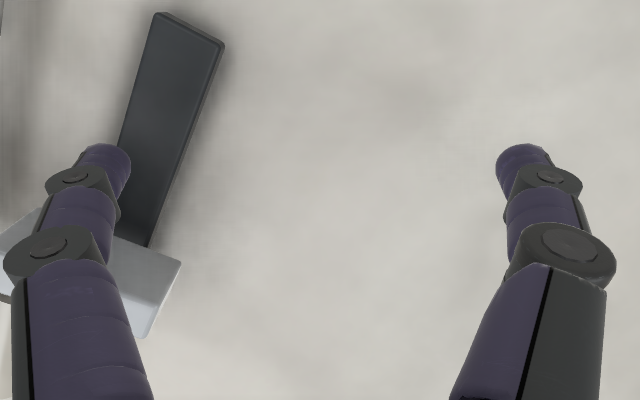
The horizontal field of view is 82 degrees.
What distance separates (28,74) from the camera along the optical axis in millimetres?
154

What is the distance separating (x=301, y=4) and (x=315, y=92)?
0.034 m

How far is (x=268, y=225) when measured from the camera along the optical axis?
189mm

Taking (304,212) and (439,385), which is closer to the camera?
(304,212)

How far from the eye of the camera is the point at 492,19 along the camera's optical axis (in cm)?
14.5

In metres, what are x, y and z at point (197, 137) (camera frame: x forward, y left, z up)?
(0.167, 0.055, 0.028)

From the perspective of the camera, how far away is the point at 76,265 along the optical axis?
80 mm

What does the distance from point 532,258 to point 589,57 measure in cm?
11.8

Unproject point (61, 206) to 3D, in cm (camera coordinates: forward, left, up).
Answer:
(9.8, 6.8, -0.2)

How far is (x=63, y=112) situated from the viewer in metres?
0.161

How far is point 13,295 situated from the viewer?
75 mm

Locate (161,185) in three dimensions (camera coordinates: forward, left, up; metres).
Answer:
(0.166, 0.071, 0.006)

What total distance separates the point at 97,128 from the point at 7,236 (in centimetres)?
5.5

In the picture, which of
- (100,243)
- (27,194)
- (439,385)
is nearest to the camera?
(100,243)

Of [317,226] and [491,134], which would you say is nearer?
[491,134]

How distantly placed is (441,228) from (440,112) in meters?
0.061

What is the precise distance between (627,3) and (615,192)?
0.085 m

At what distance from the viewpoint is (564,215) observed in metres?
0.094

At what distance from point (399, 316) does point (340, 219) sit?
0.076 metres

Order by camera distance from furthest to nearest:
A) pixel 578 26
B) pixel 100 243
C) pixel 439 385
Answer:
1. pixel 439 385
2. pixel 578 26
3. pixel 100 243

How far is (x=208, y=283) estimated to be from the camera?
206 millimetres

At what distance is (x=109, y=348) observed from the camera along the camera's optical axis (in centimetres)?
6.5

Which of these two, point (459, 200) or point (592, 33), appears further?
point (459, 200)
